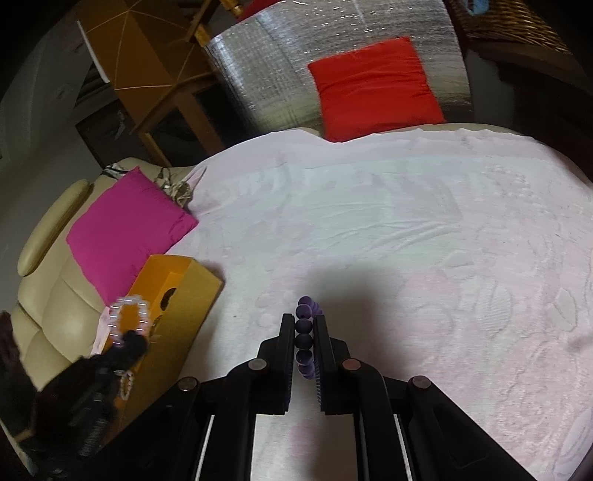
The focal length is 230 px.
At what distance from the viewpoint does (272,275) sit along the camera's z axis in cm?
30.2

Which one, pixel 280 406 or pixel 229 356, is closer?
pixel 280 406

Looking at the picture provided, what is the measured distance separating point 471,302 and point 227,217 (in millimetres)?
500

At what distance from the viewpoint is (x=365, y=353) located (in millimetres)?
184

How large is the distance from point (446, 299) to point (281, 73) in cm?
99.3

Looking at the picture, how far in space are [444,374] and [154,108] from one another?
122.1 cm

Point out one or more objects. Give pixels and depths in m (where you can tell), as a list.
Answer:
- purple bead bracelet (305, 333)
- pale pink cloth (408, 222): 0.258 m
- box (193, 296): 0.283 m

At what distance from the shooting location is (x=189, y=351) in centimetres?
27.6

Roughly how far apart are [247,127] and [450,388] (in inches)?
46.25

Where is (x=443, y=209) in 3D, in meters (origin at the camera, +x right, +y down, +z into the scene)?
(0.184, -0.066, 0.246)

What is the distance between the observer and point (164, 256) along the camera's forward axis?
1.159 feet

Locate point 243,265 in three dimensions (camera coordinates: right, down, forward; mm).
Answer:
(-87, 8, 344)

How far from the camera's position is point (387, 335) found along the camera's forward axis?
0.186 m

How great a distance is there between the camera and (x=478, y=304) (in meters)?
0.160

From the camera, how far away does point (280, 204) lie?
0.426 m

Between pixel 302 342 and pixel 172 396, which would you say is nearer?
pixel 172 396

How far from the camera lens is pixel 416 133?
424mm

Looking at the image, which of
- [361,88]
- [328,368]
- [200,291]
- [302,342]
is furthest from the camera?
[361,88]
